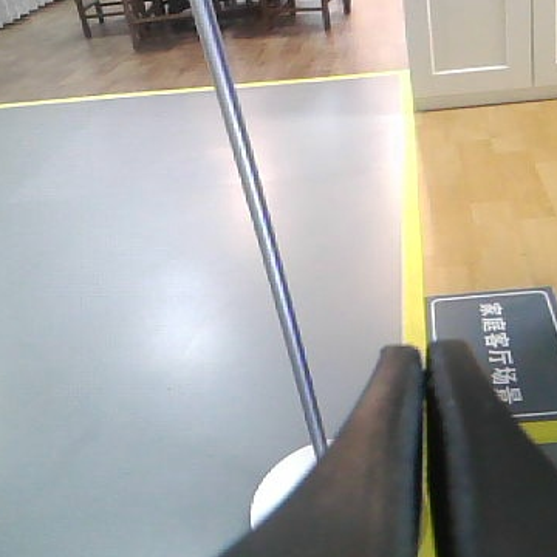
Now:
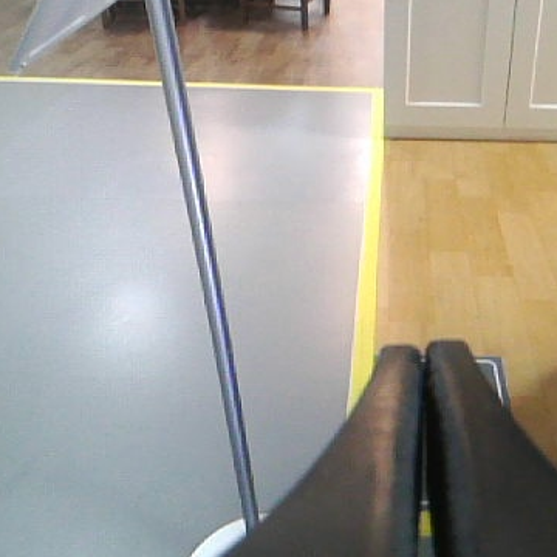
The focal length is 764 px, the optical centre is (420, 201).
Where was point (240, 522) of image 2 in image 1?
[309, 448]
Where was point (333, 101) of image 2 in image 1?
[361, 85]
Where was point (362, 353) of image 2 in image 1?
[412, 297]
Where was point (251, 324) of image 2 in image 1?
[301, 282]
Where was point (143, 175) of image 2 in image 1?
[184, 168]
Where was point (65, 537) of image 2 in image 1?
[140, 479]
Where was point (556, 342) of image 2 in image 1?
out of view
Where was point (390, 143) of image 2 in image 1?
[421, 114]
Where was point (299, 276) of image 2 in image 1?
[343, 236]
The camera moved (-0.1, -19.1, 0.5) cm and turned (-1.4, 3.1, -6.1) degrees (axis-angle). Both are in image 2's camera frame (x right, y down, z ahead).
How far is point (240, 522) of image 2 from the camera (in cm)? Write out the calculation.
Match in image 1: (309, 448)
Lens distortion: small
Corrected for the turn = (309, 448) rotated by (1.4, -3.1, 6.1) degrees = (243, 415)
Shift in y = 415 − 522 = -107 px
Pixels from centre = 415 − 201 = 214 px
Depth = (focal length × move down − pixels from centre × move ahead) / shift = (764 × (-19.1) − 214 × 0.5) / (-107) = (-14592.4 − 107) / (-107) = -14699.4 / (-107) = 137.4 cm
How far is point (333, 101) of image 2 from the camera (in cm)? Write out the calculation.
Match in image 1: (361, 85)
Lens distortion: small
Corrected for the turn = (361, 85) rotated by (1.4, -3.1, 6.1) degrees = (333, 57)
Shift in y = 57 − 101 = -44 px
Pixels from centre = 57 − 201 = -144 px
Depth = (focal length × move down − pixels from centre × move ahead) / shift = (764 × (-19.1) − (-144) × 0.5) / (-44) = (-14592.4 − (-72)) / (-44) = -14520.4 / (-44) = 330.0 cm
